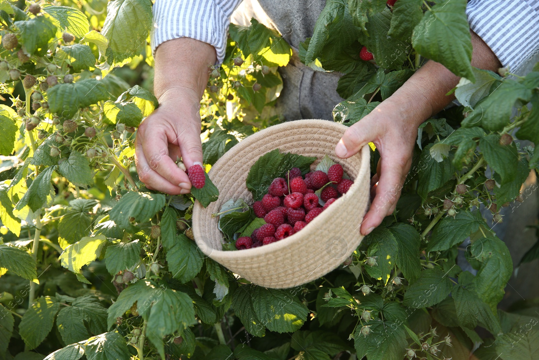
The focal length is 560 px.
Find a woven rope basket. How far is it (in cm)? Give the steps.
Pixel: (314, 236)
Opposite edges: (234, 272), (346, 128)
Size in the image = sqrt((346 - 234)^2 + (272 - 128)^2) = 182 px
Actual size: about 20.5 cm
Depth = focal length * actual size / size in the image = 560 * 20.5 / 182 = 63.1 cm
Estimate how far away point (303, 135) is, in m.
0.737
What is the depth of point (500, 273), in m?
0.620
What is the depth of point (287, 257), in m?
0.588
